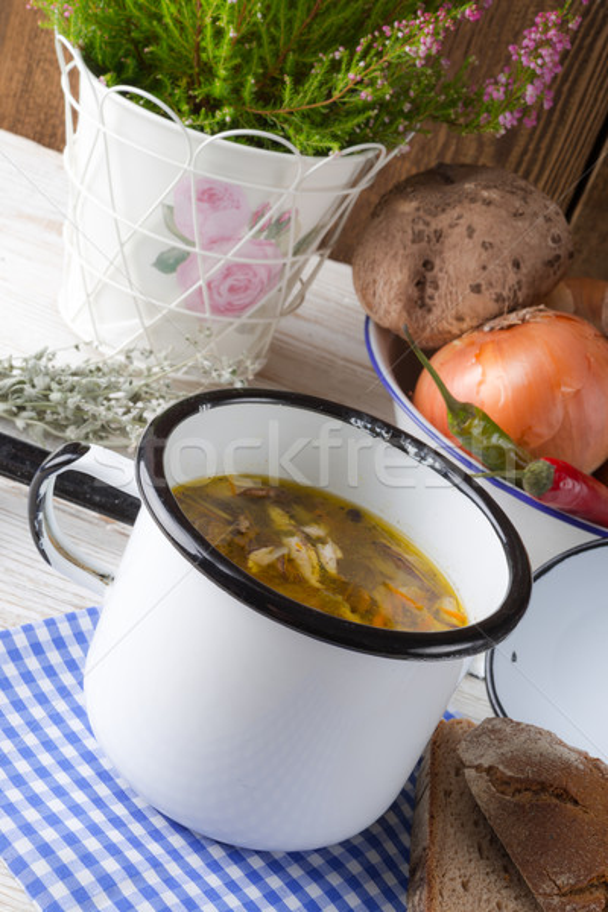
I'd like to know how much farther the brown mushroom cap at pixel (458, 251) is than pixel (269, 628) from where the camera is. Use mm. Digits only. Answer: 192
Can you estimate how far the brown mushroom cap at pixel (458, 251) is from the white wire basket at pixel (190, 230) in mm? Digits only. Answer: 91
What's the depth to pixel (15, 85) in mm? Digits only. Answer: 695
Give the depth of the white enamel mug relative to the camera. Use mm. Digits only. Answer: 331
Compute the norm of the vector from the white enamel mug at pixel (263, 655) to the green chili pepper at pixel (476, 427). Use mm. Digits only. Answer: 151
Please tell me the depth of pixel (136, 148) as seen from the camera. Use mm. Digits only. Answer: 489
